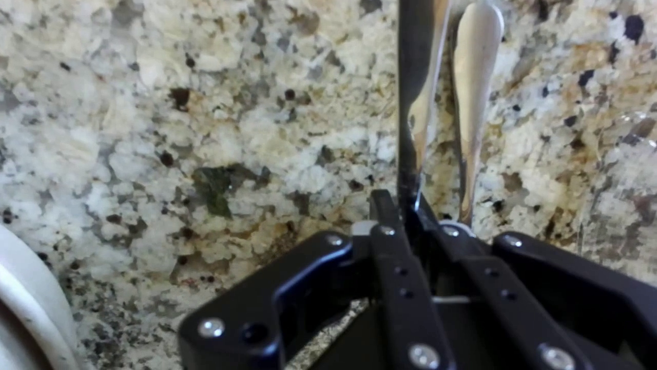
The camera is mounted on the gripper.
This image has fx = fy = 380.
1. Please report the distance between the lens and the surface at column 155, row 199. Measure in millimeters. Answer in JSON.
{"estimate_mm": 175}
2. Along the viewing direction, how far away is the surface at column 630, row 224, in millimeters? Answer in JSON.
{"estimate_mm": 199}
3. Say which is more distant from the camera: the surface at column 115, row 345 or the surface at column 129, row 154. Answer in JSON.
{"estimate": "surface at column 115, row 345"}
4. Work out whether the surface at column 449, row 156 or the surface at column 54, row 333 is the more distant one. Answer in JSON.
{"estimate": "surface at column 449, row 156"}
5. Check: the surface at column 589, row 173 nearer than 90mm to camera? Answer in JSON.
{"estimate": false}
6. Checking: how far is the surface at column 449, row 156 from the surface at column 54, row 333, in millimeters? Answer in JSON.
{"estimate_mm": 169}
